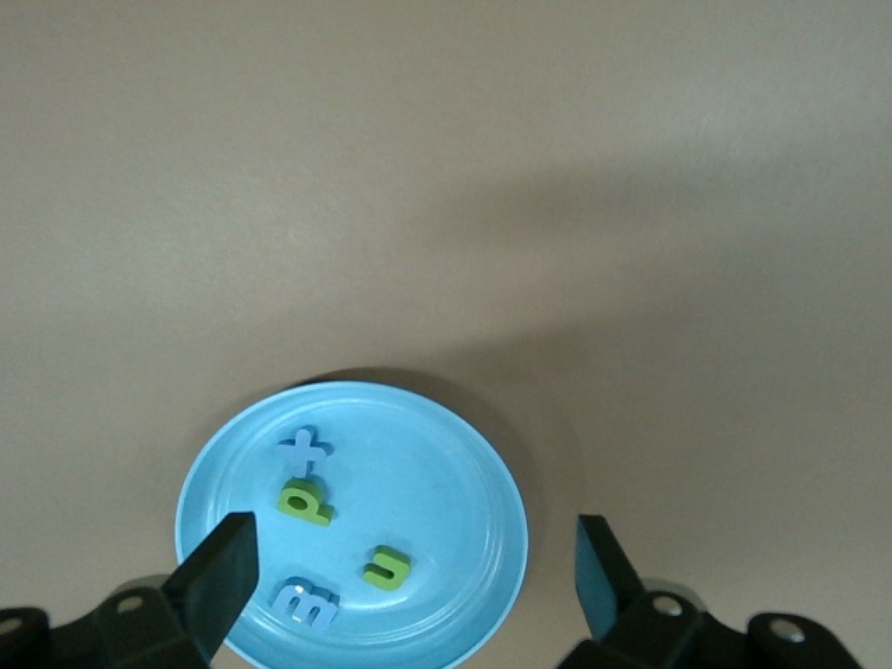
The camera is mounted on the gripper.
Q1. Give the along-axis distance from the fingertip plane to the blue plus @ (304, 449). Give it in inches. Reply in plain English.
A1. The fingertips would draw level with the blue plus @ (304, 449) after a forward move of 5.6 in.

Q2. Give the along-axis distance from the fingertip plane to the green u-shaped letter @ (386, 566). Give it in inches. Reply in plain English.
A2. The fingertips would draw level with the green u-shaped letter @ (386, 566) after a forward move of 5.9 in.

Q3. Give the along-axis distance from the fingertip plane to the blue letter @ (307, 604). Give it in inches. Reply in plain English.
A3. The fingertips would draw level with the blue letter @ (307, 604) after a forward move of 6.0 in.

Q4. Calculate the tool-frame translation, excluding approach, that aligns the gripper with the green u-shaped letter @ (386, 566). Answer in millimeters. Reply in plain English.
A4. To line the gripper up with the green u-shaped letter @ (386, 566) in its own frame, it should move 28 mm left and 86 mm down.

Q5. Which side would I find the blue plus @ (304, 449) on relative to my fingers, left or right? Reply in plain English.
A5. Compared with the jaws, the blue plus @ (304, 449) is off to the left.

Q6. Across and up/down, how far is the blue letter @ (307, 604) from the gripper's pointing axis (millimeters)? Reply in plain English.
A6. In the gripper's frame, pointing the fingers straight at the blue letter @ (307, 604) calls for a shift of 77 mm left and 112 mm down.

